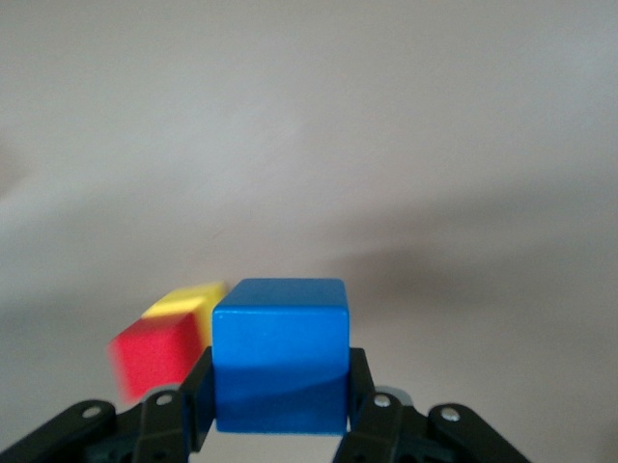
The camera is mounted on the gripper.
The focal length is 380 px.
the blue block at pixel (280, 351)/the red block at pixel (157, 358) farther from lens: the red block
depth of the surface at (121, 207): 35.1 centimeters
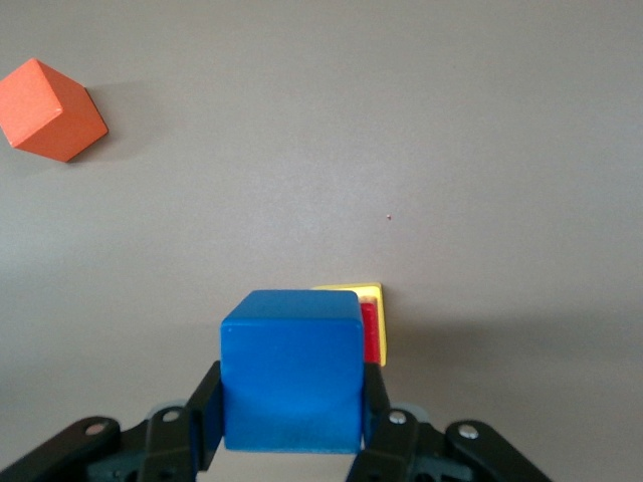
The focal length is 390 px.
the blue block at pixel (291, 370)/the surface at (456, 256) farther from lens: the surface at (456, 256)
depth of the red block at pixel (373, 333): 20.8 centimeters
